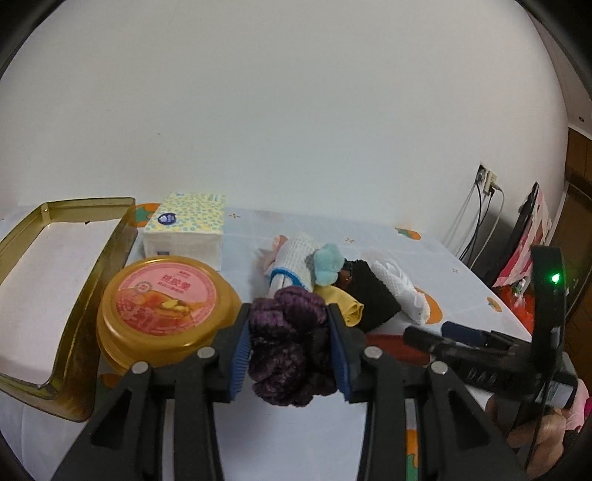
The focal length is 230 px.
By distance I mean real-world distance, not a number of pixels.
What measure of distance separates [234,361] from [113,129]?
439 millimetres

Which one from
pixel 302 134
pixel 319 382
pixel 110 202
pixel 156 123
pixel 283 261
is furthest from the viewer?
pixel 302 134

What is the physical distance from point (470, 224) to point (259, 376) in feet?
3.09

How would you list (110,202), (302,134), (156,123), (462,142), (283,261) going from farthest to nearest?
(462,142)
(302,134)
(156,123)
(110,202)
(283,261)

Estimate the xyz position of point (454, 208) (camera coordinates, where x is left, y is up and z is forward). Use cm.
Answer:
(-54.3, 15.2, 60.0)

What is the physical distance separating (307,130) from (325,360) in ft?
1.29

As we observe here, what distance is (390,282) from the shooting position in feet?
0.90

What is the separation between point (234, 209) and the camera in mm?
420

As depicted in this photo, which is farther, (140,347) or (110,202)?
(110,202)

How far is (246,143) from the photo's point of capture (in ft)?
1.19

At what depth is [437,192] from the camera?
1.784 ft

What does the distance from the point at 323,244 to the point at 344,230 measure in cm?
9.7

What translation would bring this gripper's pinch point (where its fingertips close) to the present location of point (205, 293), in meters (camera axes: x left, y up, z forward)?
(0.059, 0.007, 0.019)

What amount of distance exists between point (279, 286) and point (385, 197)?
0.42m

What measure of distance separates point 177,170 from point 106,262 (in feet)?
0.84

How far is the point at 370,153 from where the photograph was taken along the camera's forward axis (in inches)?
17.00

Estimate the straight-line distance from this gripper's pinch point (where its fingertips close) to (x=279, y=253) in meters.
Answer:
0.11

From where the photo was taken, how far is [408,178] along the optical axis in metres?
0.49

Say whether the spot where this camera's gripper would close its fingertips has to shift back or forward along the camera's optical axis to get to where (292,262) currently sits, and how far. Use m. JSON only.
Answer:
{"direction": "forward", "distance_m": 0.082}

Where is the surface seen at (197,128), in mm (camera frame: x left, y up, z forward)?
(161, 215, 324)

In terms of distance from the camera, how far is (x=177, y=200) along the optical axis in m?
0.27

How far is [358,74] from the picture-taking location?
322 millimetres

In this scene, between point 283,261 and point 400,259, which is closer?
point 283,261

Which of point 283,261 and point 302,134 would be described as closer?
point 283,261

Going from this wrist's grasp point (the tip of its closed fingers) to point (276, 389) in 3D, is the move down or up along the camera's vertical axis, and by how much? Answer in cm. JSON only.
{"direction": "down", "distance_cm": 2.6}

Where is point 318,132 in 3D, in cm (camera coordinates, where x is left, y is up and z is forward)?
(-5.1, 22.8, 38.2)

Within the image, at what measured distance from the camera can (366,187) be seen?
18.82 inches
